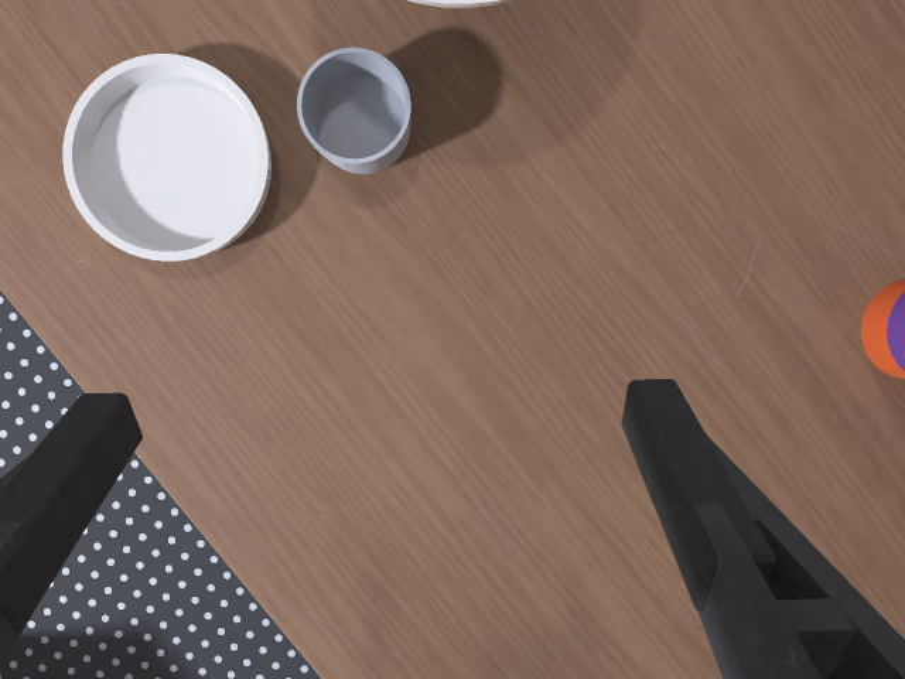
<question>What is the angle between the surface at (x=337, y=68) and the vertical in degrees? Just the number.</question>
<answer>3</answer>
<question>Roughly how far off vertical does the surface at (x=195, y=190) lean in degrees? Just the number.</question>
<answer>90</answer>
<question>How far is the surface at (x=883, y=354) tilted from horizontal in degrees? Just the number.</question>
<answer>90</answer>
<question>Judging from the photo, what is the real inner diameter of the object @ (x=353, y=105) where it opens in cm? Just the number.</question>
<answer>4.0</answer>
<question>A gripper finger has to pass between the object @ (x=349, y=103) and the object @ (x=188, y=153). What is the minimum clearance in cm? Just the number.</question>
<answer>1.7</answer>
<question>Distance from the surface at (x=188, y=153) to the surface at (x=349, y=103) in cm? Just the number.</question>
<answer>7.0</answer>
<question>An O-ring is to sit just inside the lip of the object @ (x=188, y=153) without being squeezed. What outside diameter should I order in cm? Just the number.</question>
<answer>7.4</answer>
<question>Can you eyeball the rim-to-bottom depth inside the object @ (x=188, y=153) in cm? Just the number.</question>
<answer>1.0</answer>
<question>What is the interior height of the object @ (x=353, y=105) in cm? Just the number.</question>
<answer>2.0</answer>
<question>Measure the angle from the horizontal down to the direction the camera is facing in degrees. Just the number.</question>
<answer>87</answer>
